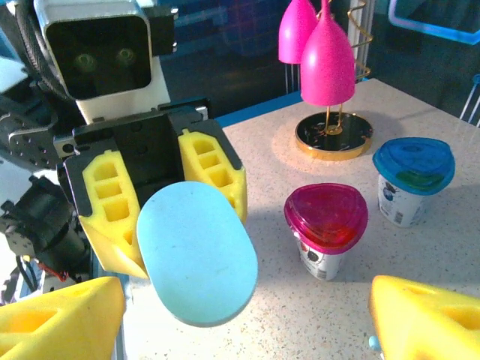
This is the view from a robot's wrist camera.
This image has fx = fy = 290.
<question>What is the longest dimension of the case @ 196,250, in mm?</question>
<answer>The true length of the case @ 196,250, not its pixel size, is 59 mm.</answer>
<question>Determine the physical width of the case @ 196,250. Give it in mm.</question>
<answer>The real width of the case @ 196,250 is roughly 40 mm.</answer>
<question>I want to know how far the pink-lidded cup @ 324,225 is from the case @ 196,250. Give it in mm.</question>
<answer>Measured in 3D, the distance from the pink-lidded cup @ 324,225 to the case @ 196,250 is 243 mm.</answer>
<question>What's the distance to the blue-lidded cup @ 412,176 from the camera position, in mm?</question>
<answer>From where the picture was taken, the blue-lidded cup @ 412,176 is about 370 mm away.</answer>
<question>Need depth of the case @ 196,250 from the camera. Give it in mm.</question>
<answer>The depth at the case @ 196,250 is 113 mm.</answer>
